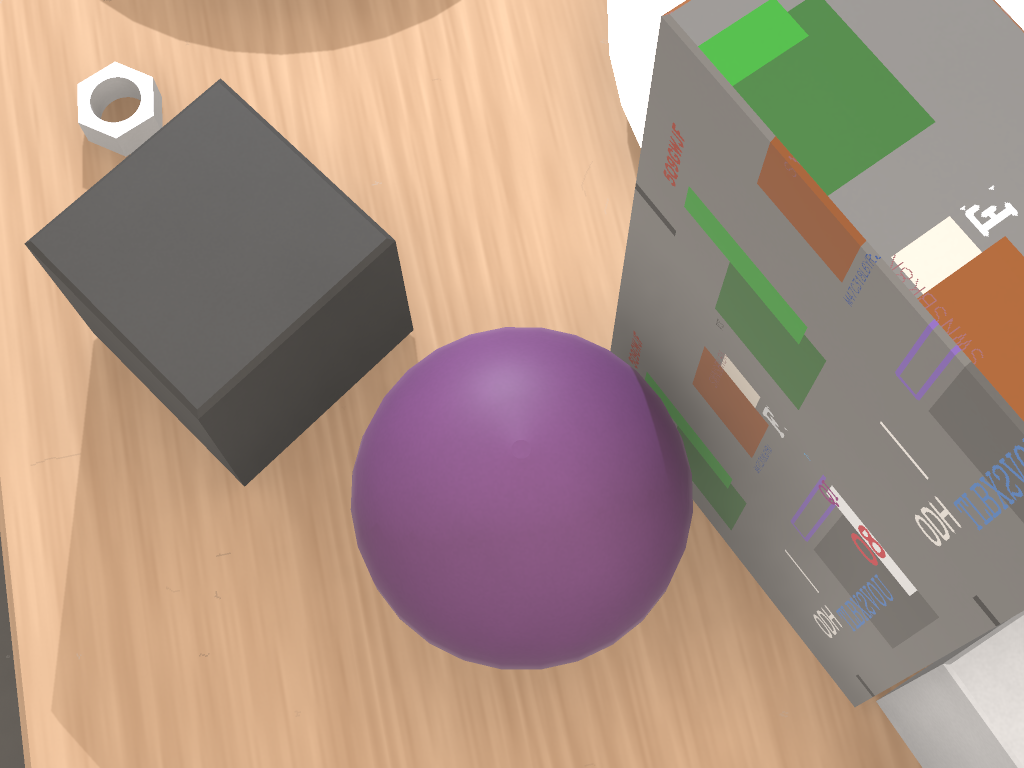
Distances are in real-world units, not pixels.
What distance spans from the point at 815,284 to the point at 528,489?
84 mm

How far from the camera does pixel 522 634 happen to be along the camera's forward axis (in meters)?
0.296

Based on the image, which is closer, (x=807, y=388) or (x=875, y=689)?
(x=807, y=388)

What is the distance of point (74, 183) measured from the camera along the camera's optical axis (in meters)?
0.387

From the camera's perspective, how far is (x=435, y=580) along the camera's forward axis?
11.53 inches

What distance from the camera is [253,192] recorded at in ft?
1.061

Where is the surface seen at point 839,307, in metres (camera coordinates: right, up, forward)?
(0.047, 0.011, 0.218)

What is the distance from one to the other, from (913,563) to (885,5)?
9.5 centimetres

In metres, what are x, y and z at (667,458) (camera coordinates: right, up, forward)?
(0.031, -0.015, 0.302)

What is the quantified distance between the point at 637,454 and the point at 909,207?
0.344ft

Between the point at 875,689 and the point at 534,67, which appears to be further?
the point at 534,67

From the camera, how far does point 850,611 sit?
11.85 inches

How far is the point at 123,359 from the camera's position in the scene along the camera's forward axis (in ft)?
1.169

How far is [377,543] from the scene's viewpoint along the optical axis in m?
0.302

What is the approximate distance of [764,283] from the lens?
23.8 centimetres

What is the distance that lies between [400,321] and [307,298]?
4.7 cm

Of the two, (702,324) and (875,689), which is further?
(875,689)
